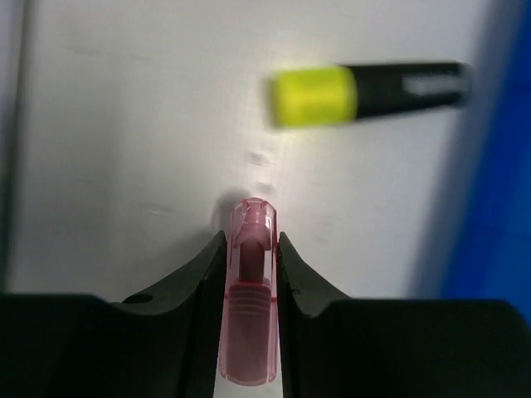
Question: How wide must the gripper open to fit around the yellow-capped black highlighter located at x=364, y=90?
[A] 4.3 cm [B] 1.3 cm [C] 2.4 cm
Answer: C

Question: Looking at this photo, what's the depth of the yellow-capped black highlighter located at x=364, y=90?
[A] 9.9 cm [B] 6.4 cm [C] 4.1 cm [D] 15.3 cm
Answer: D

